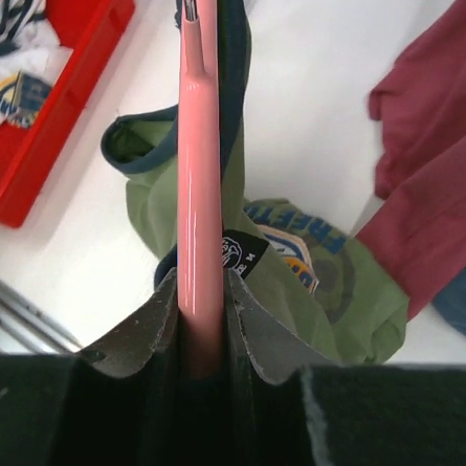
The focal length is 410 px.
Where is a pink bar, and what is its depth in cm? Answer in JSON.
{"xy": [200, 220], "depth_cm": 10.7}
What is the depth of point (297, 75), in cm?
55.8
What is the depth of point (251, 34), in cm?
59.6
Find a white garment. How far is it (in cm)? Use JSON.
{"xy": [2, 70], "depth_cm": 57.3}
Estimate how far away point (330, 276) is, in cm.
41.0
